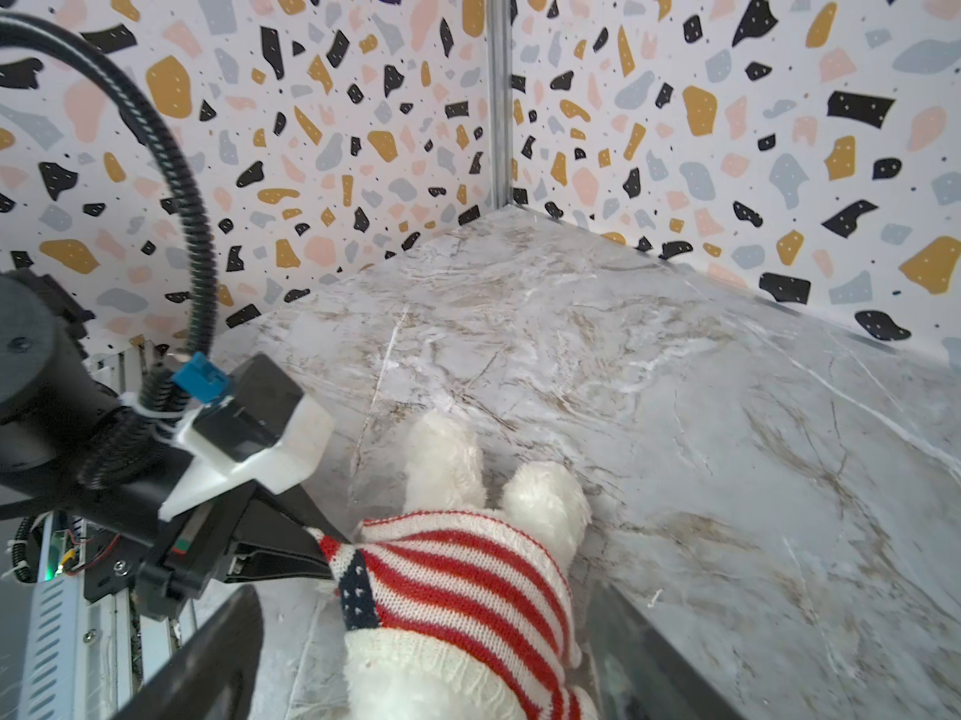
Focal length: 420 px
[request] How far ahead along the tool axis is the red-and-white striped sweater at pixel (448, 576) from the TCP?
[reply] 88 mm
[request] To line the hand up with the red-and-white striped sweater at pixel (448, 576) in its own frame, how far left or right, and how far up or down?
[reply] Right 15 mm, down 104 mm
